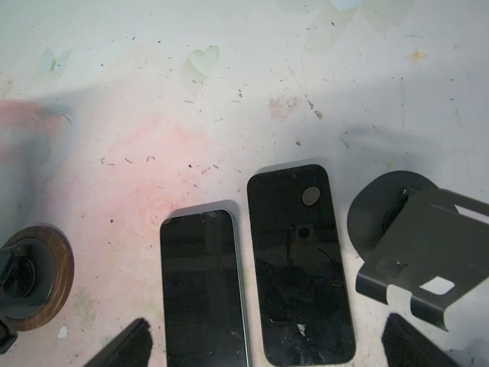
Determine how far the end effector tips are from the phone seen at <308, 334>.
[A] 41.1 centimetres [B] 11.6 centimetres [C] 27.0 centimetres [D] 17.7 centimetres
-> [B]
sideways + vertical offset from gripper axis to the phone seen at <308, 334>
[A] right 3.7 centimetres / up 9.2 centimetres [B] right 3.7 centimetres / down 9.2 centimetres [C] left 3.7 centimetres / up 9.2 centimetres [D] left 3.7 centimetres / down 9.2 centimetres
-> [B]
